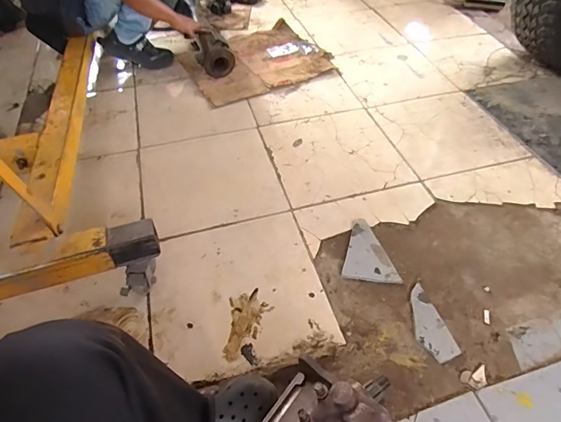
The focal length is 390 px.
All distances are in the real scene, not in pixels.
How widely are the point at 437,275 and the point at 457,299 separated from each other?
0.225 ft

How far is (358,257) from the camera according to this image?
0.964 m

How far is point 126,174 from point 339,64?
0.976 m

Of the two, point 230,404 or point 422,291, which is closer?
point 230,404

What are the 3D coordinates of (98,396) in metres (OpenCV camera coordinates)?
(-0.128, 0.130, 0.273)

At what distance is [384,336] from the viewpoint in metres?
0.842

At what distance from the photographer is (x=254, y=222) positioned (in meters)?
1.063

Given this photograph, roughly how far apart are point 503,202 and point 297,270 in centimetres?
62.2

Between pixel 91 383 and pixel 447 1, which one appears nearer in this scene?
pixel 91 383

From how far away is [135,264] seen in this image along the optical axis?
2.848ft

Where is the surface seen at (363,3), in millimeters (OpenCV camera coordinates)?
(432, -1076, 2023)

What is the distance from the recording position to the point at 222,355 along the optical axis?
0.812 metres

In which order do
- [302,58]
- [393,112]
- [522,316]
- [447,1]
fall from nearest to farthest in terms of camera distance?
[522,316] → [393,112] → [302,58] → [447,1]

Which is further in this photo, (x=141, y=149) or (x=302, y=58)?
(x=302, y=58)

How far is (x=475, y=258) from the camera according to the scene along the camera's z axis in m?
0.976

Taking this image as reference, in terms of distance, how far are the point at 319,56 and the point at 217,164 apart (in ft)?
2.503

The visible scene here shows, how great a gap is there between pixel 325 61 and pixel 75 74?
37.29 inches

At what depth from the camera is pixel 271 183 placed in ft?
3.770

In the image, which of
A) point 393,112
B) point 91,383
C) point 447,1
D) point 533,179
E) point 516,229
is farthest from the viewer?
point 447,1

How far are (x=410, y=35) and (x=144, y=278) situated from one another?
5.336 feet

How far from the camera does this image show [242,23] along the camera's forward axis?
188.7 centimetres

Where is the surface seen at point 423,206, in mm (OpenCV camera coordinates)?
(400, -12, 1086)

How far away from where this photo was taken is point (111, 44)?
5.063 feet
